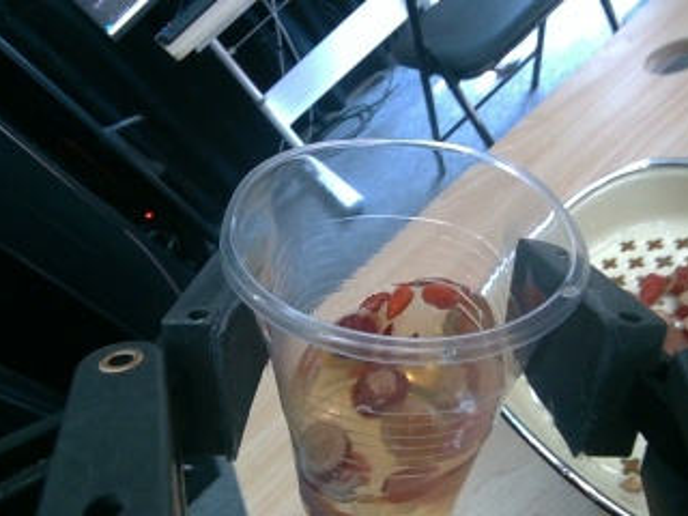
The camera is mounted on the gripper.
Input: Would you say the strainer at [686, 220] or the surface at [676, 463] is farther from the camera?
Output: the strainer at [686, 220]
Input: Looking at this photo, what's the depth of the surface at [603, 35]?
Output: 1411 mm
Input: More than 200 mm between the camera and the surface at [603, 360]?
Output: no
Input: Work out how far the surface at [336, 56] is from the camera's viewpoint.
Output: 1709 mm
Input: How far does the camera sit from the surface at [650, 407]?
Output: 70 mm
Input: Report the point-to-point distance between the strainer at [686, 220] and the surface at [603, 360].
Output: 180 mm
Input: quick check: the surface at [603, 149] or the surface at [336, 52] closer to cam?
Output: the surface at [603, 149]
